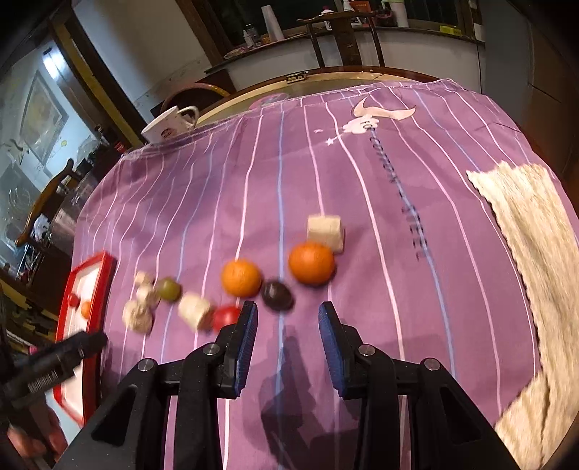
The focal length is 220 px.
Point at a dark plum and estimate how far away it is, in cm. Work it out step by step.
Location: (277, 294)
Edge pixels: (264, 303), (289, 288)
Size in pixels = √((289 − 264)² + (303 − 288)²) = 29 px
Physical size ≈ 2.2 cm
Distance from the camera = focal length × physical size ÷ size in pixels = 220 × 2.2 ÷ 29 = 16.7 cm
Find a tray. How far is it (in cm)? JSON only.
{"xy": [103, 274], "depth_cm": 26.3}
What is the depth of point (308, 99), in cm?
37.3
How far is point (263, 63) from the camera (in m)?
1.068
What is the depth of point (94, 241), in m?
0.343
